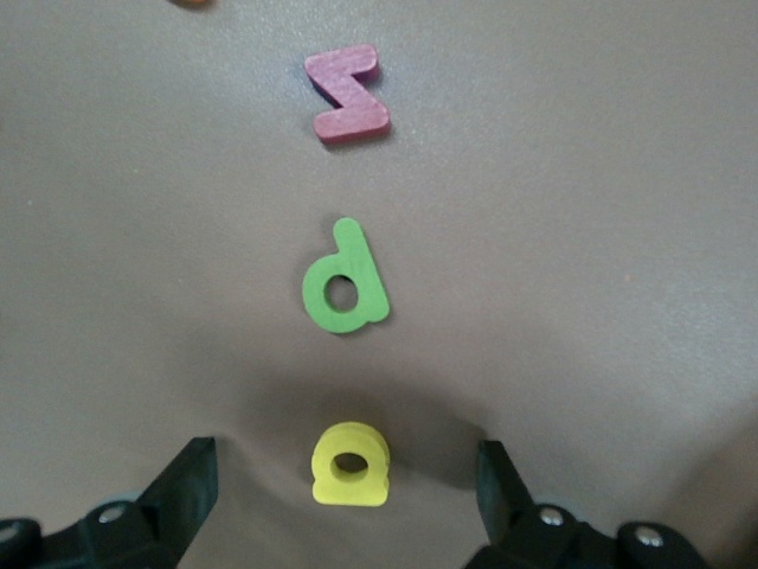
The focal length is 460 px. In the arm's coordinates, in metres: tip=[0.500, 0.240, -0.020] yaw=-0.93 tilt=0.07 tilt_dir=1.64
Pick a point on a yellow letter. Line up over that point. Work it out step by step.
Yellow letter: pixel (351, 464)
Going straight down, the gripper lands at: (351, 453)
Gap right in the picture ≈ 0.001 m
Gap up in the picture ≈ 0.002 m
Picture right, in the arm's axes = (cos(yaw), sin(yaw)) = (cos(-0.93), sin(-0.93)) = (0.598, -0.802)
Picture up, in the arm's axes = (-sin(yaw), cos(yaw)) = (0.802, 0.598)
Move = gap right · picture right + gap up · picture up = 0.001 · (0.598, -0.802) + 0.002 · (0.802, 0.598) = (0.002, 0.000) m
Goal = tip + move = (0.500, 0.240) + (0.002, 0.000) = (0.502, 0.240) m
Length of the move = √(0.002² + 0.000²) = 0.002 m
Lined up to begin with (within 0.02 m)? 0.002 < 0.02, so yes
